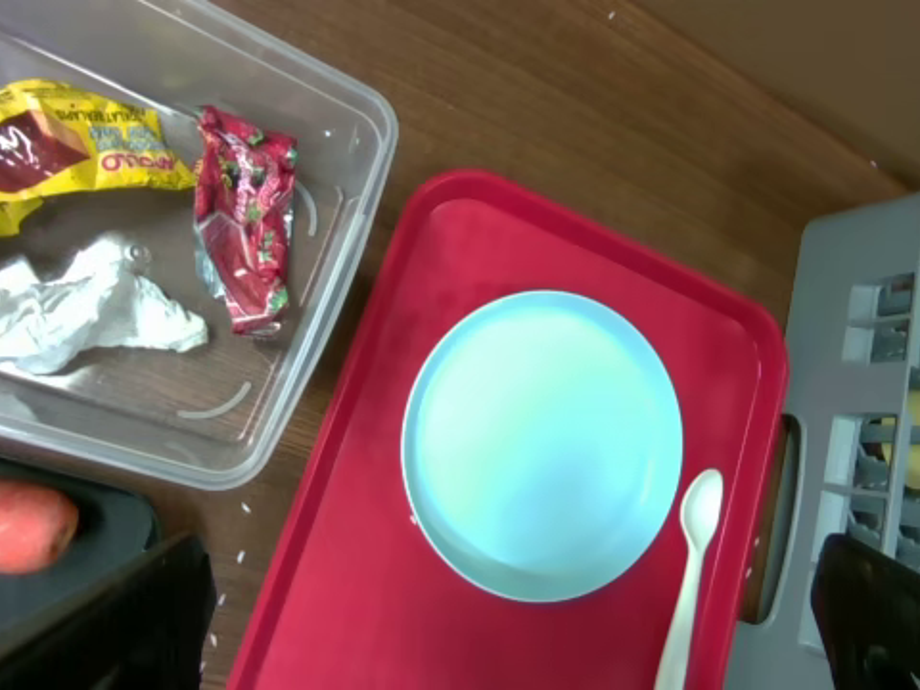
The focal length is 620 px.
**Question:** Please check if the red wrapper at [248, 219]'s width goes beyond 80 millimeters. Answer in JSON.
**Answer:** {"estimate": false}

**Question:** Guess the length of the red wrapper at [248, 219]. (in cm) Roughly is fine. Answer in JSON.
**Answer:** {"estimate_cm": 11}

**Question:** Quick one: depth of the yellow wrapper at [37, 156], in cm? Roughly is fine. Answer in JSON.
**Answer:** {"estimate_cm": 27}

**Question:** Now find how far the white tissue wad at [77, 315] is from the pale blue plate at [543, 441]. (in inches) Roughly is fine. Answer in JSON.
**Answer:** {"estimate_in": 10}

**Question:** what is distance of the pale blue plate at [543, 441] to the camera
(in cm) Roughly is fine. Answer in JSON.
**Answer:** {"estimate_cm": 39}

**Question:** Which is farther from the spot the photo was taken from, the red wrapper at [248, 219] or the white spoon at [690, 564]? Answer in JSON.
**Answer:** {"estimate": "white spoon"}

